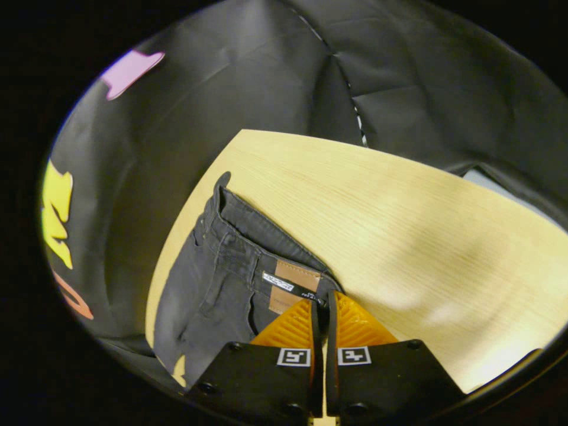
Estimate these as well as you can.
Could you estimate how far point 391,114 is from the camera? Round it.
57 cm.
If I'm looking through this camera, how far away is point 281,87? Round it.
44 cm.
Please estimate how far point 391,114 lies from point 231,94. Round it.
59 cm.
